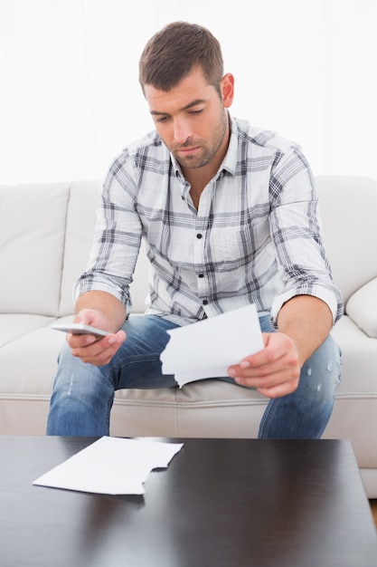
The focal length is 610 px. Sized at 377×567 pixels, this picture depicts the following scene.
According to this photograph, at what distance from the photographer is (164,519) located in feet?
2.36

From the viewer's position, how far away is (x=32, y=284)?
2133mm

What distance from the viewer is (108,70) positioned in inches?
106

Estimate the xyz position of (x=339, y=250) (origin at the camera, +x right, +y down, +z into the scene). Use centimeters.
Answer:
(48, -11, 194)

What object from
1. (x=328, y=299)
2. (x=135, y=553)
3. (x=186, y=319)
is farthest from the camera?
(x=186, y=319)

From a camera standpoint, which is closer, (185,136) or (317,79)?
(185,136)

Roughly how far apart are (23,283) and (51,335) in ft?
1.59

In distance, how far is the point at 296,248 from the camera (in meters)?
1.29

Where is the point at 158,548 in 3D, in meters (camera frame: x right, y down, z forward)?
(-0.03, 0.29, 0.66)

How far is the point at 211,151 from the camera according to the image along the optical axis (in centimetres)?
137

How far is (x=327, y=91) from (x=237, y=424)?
1656mm

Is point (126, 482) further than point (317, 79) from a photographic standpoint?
No

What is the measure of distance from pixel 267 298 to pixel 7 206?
3.99ft

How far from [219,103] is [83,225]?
93cm

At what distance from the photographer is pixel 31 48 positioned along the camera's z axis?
9.17 ft

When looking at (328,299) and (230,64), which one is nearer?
(328,299)

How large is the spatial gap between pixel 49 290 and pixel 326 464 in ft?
4.81

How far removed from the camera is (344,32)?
8.17ft

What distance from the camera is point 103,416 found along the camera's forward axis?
1.20 meters

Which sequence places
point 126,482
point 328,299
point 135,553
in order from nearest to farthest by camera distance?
point 135,553, point 126,482, point 328,299

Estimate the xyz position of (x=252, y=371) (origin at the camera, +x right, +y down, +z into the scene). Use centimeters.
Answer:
(10, 13, 93)

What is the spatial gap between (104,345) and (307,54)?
1874 millimetres

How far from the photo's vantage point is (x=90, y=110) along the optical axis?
2744 mm
